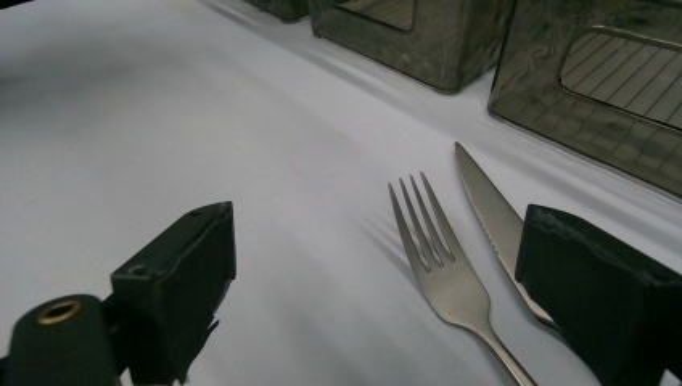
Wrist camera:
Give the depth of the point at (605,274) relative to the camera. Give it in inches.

Roughly 2.6 in

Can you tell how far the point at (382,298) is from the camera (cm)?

Roughly 13.6 cm

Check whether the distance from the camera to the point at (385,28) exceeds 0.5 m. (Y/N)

N

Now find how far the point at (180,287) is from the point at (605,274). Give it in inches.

Roughly 3.2 in

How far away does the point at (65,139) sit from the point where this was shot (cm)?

Roughly 23.2 cm

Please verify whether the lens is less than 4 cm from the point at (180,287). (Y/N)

N

